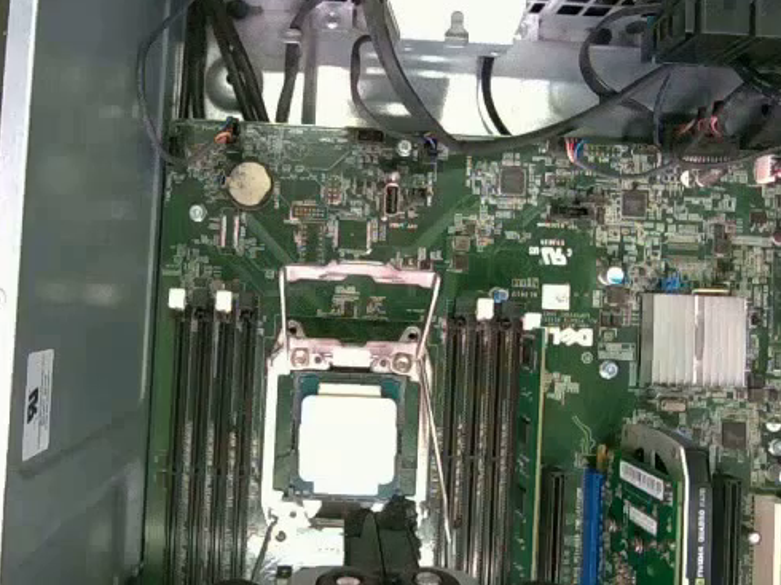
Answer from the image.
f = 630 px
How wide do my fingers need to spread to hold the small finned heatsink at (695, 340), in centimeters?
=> 5 centimeters
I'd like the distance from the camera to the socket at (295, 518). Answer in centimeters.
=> 29 centimeters
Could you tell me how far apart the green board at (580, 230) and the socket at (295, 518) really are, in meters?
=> 0.19 meters
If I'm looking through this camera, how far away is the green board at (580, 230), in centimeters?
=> 30 centimeters
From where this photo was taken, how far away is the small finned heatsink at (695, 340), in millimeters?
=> 286 millimeters
